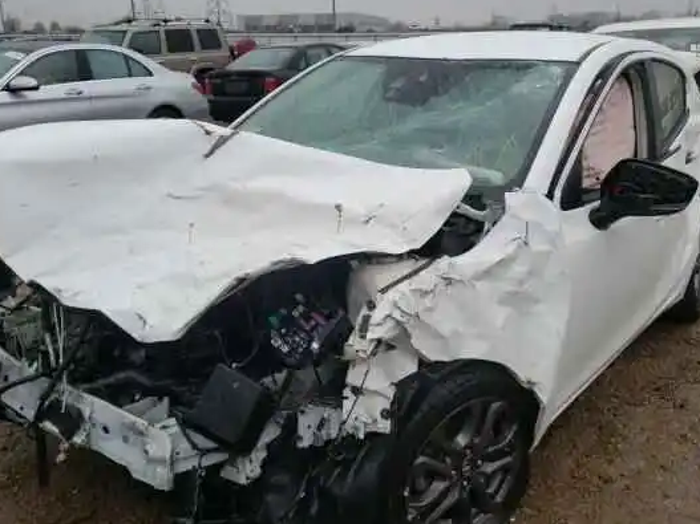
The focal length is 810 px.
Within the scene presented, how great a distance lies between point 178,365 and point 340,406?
0.59 meters

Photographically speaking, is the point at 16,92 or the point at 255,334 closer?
the point at 255,334

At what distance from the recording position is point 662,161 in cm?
387

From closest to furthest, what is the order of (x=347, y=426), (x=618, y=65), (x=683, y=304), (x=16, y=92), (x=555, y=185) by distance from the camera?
(x=347, y=426) < (x=555, y=185) < (x=618, y=65) < (x=683, y=304) < (x=16, y=92)

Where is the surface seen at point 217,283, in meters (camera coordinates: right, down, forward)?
(-0.40, 0.06, 2.42)

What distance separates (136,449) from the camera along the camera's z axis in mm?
2284

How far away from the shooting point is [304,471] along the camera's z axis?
2427 millimetres

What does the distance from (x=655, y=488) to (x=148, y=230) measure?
7.41 ft

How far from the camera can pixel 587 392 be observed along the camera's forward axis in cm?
411

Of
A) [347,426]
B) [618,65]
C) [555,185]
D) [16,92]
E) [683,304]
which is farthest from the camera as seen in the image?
[16,92]

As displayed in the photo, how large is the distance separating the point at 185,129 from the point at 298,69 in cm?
972

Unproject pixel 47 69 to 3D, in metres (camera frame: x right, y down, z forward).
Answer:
(-3.57, -2.27, 9.55)

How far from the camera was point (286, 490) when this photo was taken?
2390 millimetres

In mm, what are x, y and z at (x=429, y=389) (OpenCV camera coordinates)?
(251, 402, 2559)

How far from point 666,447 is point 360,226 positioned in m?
1.93

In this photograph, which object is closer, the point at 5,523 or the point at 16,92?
the point at 5,523

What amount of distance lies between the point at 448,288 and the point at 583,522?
125 centimetres

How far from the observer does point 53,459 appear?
3.47 metres

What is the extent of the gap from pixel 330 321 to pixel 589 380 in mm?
1395

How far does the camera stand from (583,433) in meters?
3.72

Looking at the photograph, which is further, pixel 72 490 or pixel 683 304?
pixel 683 304

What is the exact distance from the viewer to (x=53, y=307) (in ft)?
9.02

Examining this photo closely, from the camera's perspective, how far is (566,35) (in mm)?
3933
